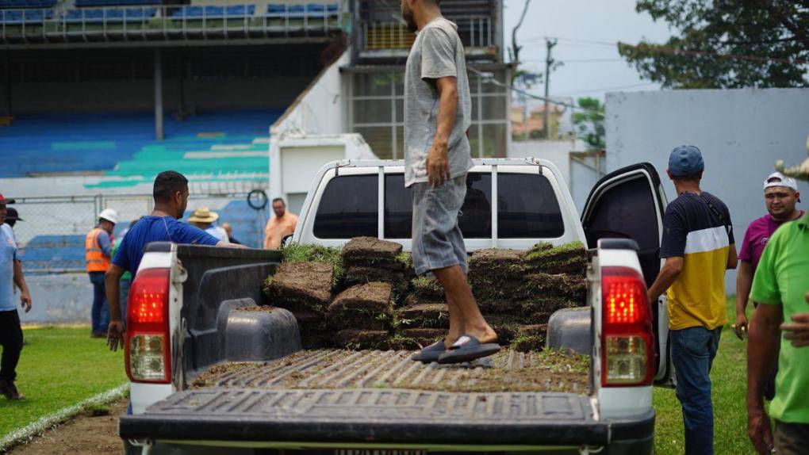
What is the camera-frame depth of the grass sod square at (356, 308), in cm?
559.8
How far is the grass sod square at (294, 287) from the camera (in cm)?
563.3
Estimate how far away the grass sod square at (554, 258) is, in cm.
565.2
